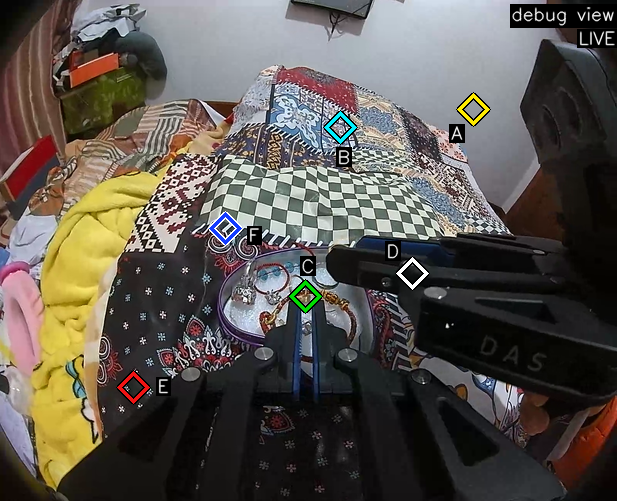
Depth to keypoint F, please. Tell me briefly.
18.2 cm from the camera.
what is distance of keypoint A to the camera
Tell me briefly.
Roughly 112.8 cm.
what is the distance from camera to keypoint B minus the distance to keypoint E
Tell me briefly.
40.0 cm farther.
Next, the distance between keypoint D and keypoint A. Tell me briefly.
~180.1 cm
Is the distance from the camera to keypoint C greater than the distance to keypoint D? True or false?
true
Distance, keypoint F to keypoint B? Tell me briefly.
About 45.7 cm, straight-line.
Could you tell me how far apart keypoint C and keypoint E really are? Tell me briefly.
Looks like 15.4 cm.
